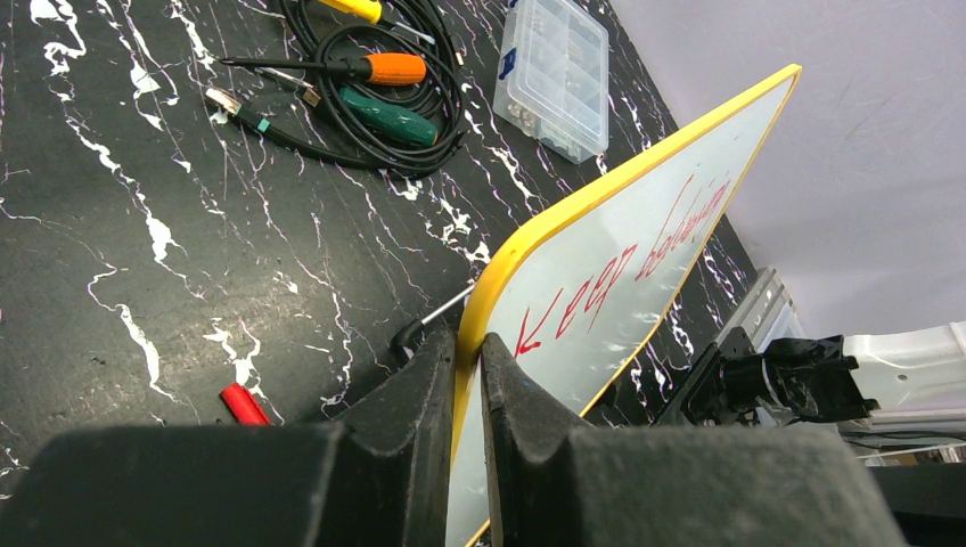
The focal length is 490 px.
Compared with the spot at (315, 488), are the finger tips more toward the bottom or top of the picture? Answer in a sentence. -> The finger tips are closer to the top edge than the spot at (315, 488).
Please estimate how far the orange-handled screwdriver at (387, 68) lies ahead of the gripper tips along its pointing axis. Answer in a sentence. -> The approach-axis offset between the TCP and the orange-handled screwdriver at (387, 68) is 12.6 in.
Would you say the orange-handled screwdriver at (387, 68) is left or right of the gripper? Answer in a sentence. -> To reach the orange-handled screwdriver at (387, 68), the hand has to go left.
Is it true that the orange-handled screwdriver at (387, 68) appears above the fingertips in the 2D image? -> Yes.
